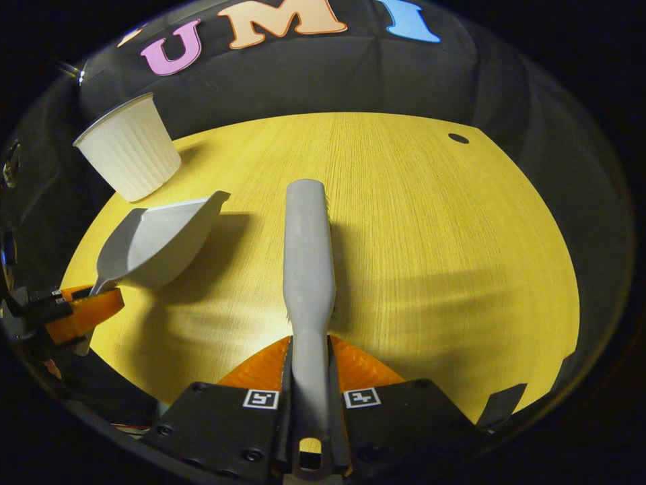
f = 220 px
Between the broom at (308,270) and point (203,228), the greater distance from the camera belongs to point (203,228).
Comparing point (197,227) and point (355,264), the more distant object is point (355,264).
Measured in 3D, the distance from the broom at (308,270) to point (282,337) is 8.1 cm.
